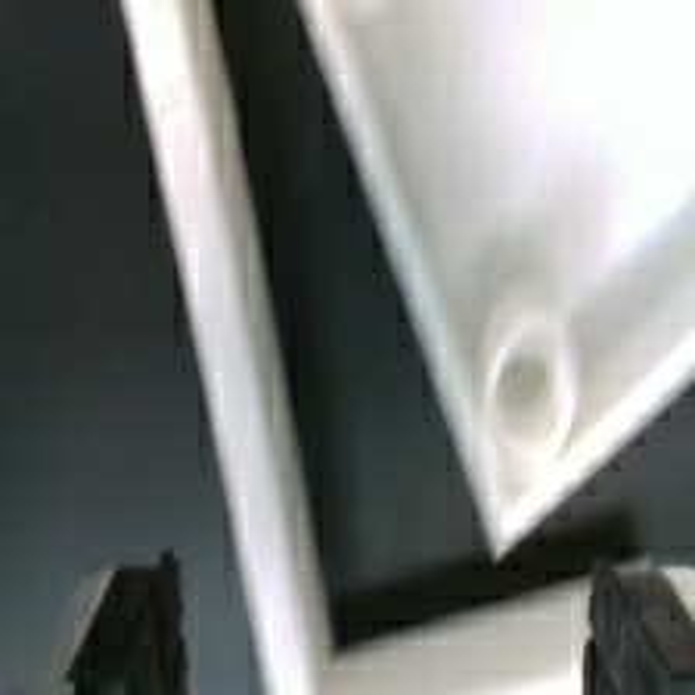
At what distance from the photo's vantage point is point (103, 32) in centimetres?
20.0

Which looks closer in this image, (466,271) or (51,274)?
(466,271)

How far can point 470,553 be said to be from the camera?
0.231 meters

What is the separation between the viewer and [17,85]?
8.27 inches

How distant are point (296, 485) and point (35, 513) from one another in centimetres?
14.1

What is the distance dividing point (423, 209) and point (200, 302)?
0.095 m

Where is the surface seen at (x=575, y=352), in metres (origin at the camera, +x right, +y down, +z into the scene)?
(0.094, 0.002, 0.208)

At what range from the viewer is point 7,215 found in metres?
0.225

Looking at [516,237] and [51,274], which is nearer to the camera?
[516,237]

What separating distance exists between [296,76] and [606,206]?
5.02 inches

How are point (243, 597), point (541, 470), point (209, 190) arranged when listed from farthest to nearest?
point (243, 597) → point (541, 470) → point (209, 190)

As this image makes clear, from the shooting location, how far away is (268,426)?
0.209 m

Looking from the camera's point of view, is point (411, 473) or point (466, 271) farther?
point (411, 473)

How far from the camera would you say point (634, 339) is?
204 mm

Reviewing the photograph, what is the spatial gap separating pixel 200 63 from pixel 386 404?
11.3cm

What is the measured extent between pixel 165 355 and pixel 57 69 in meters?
0.080

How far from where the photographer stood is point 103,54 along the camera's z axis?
0.664 ft

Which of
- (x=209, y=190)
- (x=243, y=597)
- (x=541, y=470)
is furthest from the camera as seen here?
(x=243, y=597)

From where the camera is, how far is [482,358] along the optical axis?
0.703 feet

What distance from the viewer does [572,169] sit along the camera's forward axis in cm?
19.5

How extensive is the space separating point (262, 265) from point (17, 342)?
0.128m

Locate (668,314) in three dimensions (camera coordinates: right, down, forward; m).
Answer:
(0.128, -0.006, 0.199)

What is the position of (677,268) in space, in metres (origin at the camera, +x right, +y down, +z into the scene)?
(0.130, -0.017, 0.197)
